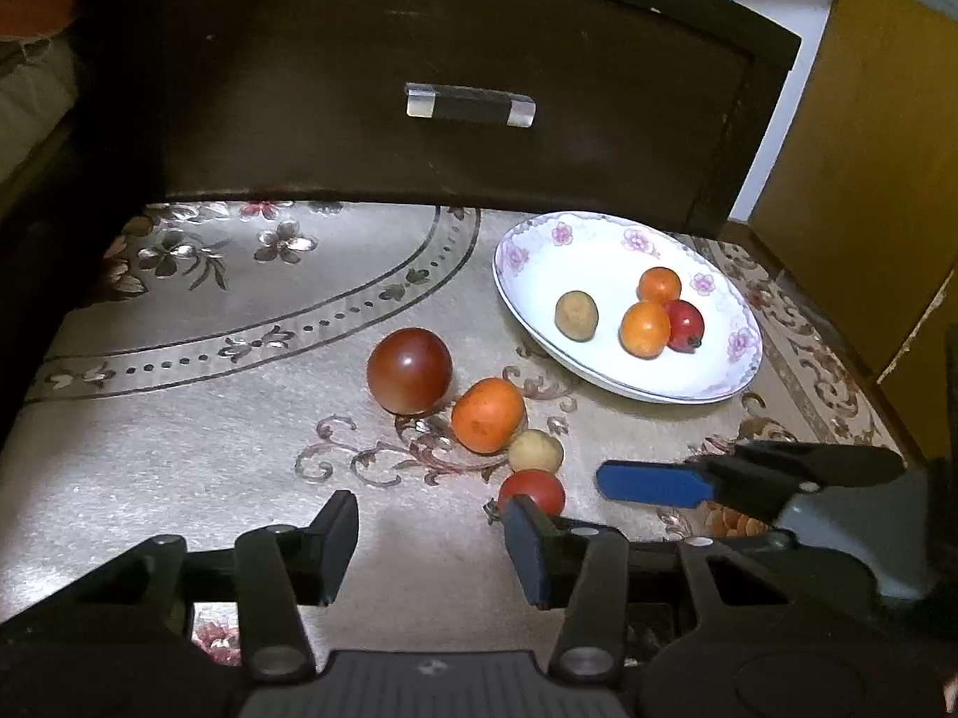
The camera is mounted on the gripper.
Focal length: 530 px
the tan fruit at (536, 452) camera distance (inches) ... 9
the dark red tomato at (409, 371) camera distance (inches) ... 9
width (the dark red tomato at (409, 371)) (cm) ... 4
